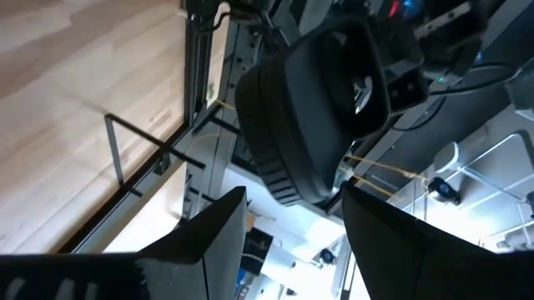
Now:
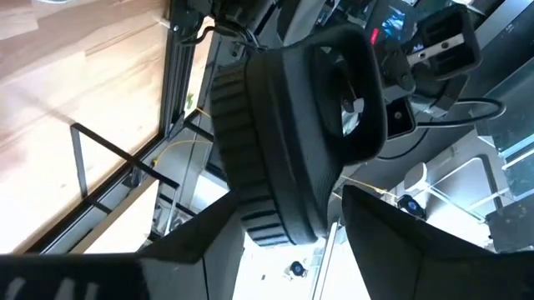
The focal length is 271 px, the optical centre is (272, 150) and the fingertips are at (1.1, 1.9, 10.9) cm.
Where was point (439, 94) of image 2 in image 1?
[453, 62]
